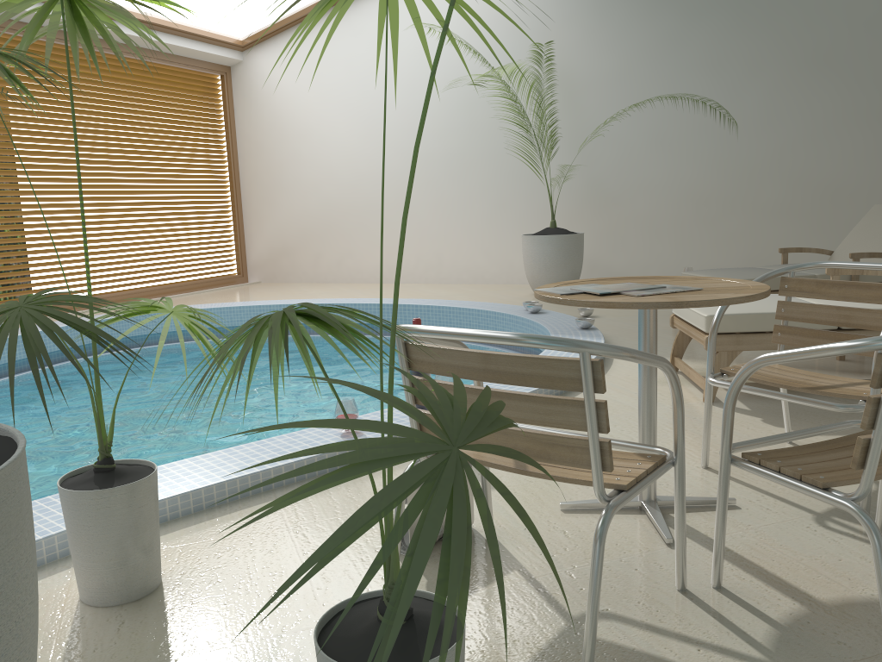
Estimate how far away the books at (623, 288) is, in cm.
232.2
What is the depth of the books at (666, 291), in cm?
227.8
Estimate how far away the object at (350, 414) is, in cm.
320.2
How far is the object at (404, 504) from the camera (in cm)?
229.9
